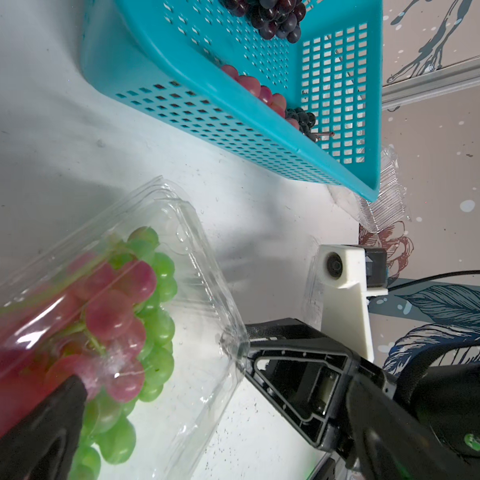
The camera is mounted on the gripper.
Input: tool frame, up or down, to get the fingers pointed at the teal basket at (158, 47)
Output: You'd move up.
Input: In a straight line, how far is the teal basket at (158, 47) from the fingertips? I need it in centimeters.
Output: Something like 10.8 centimeters.
